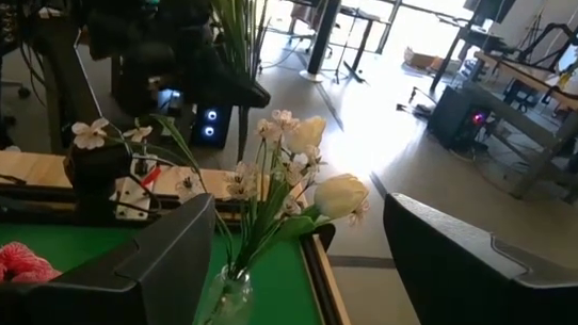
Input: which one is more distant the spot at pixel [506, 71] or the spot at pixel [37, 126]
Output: The spot at pixel [506, 71], by depth.
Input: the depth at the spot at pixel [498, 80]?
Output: 11.1 ft from the camera.
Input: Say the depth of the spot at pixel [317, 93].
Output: It's roughly 12.2 ft from the lens.
